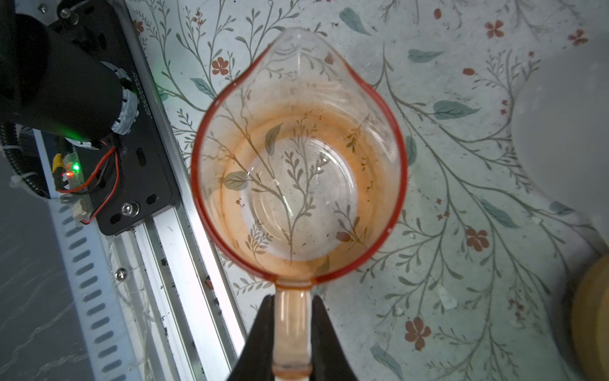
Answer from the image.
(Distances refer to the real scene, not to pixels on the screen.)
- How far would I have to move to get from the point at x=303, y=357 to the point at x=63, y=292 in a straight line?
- Around 23.6 centimetres.
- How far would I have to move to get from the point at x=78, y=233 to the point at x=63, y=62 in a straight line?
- Around 13.1 centimetres.
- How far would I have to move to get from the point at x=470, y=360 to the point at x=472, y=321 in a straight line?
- Around 2.3 centimetres.
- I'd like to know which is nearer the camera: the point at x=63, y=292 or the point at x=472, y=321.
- The point at x=472, y=321 is closer to the camera.
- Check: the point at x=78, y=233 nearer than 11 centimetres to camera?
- Nope
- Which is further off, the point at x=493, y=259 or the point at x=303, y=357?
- The point at x=493, y=259 lies farther out.
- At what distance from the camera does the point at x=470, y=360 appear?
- Approximately 14.3 centimetres.
